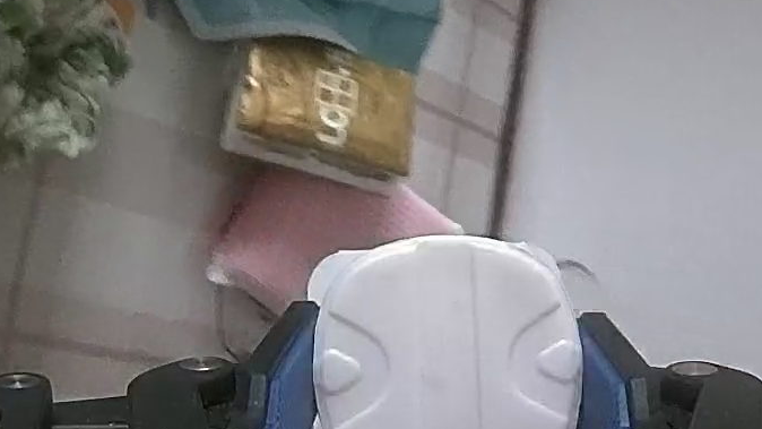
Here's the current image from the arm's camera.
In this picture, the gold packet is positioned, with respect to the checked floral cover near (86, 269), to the right.
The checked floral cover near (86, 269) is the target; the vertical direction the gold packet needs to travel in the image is down.
